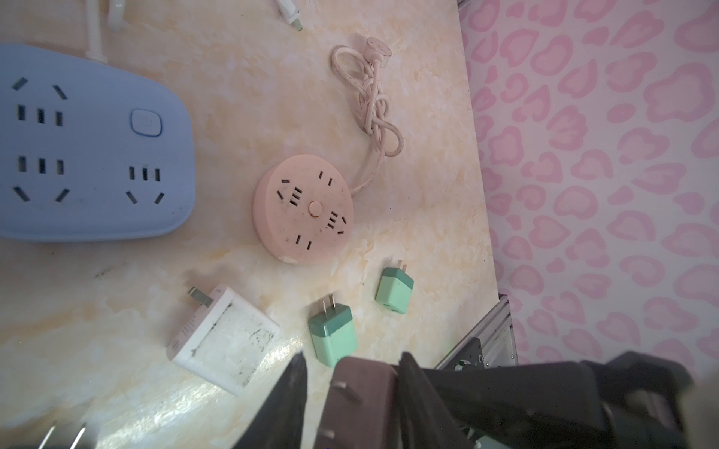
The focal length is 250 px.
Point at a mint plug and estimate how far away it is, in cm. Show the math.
Position in the image: (334, 335)
Edges: (311, 335), (353, 325)
Apparent span = √((353 - 311)² + (335 - 325)²) = 43 px
Real span ≈ 4.4 cm
Depth = focal length × real span / apparent span = 250 × 4.4 / 43 = 25.6 cm
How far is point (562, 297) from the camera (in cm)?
56.3
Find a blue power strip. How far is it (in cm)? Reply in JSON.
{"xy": [88, 148], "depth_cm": 14.2}
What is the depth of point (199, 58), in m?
0.21
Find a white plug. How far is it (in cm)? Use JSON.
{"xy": [223, 341], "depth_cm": 17.8}
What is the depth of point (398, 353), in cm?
34.8
